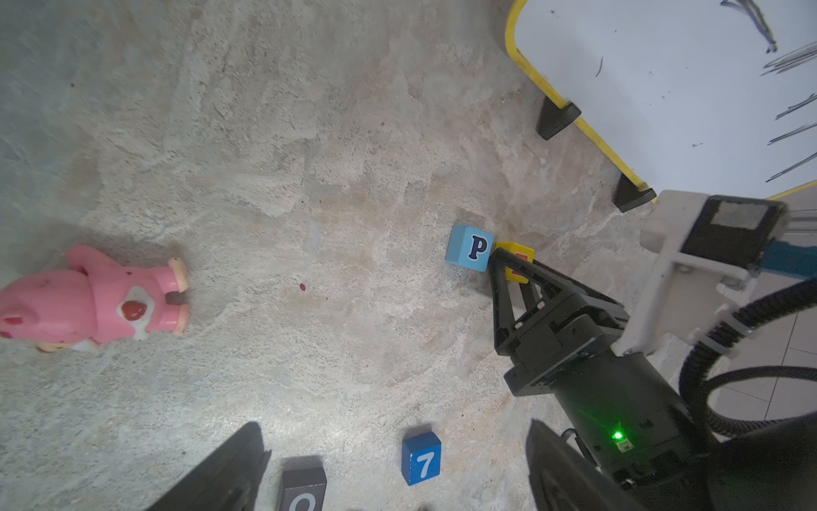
Q: How far away from the viewer does the block @ (421, 448) sit? [inches] Answer in JSON.
A: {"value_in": 9.0}
Q: From the wrist cam's point of view, where is the block @ (421, 448) relative to the gripper's aim, horizontally and vertically? [inches] Answer in JSON. Count left and up as positive.
A: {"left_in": -0.8, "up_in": -5.3}
